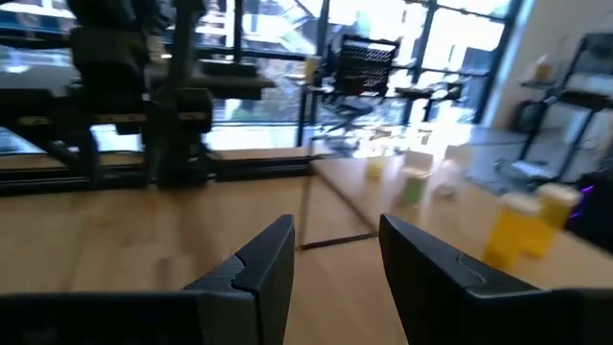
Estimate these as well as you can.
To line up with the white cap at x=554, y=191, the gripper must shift right.
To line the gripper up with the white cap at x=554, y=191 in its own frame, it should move 19.3 cm right and 5.1 cm down.
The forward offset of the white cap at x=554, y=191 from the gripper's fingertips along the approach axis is 14.2 cm.
